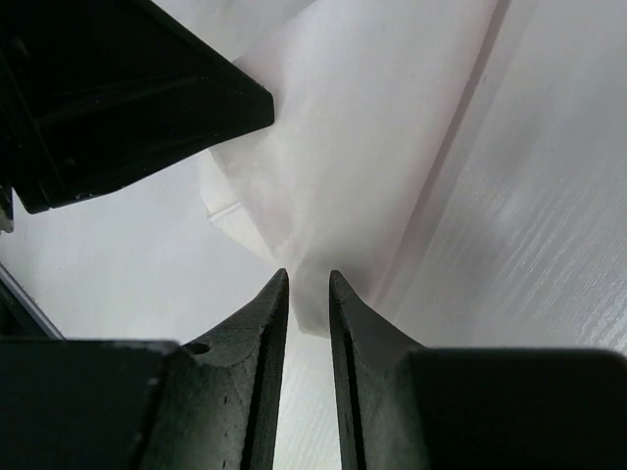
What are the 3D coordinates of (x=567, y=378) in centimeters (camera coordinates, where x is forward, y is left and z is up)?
(3.3, -2.2, -1.3)

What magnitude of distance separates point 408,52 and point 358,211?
2.39 inches

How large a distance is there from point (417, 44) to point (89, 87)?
108 mm

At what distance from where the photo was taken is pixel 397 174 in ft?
0.479

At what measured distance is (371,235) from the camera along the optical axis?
152 millimetres

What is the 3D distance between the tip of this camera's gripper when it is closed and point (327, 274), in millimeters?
17

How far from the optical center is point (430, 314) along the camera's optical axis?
15.1 cm

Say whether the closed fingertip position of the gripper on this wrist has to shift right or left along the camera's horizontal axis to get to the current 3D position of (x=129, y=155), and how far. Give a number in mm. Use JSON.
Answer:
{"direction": "left", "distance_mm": 55}

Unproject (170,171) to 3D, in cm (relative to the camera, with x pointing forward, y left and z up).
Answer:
(22.2, 8.4, 3.6)

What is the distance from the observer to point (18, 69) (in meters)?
0.095

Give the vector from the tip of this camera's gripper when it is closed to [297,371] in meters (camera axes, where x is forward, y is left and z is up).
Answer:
(0.039, 0.006, -0.049)

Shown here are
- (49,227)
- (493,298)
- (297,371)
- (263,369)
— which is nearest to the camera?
(263,369)

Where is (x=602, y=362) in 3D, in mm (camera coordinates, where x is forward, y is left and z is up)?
(35, -26, -12)

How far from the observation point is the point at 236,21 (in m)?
0.187

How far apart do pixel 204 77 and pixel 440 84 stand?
82mm

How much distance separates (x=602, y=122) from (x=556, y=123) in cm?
1.2

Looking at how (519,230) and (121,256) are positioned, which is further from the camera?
(121,256)

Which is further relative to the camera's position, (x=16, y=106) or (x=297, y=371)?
(x=297, y=371)

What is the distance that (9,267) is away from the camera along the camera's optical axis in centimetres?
35.3

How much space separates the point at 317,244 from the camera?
161 mm

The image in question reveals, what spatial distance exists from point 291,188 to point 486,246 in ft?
0.255

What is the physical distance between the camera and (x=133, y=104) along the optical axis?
0.113 m

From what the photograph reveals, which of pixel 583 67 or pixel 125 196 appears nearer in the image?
pixel 583 67

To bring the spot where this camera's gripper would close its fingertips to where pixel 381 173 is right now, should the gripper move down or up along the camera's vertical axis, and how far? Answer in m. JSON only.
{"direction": "up", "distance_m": 0.041}

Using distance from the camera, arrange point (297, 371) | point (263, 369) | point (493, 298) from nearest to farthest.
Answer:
point (263, 369), point (493, 298), point (297, 371)

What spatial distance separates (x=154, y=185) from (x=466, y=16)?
18.6cm

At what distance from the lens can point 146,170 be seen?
0.390ft
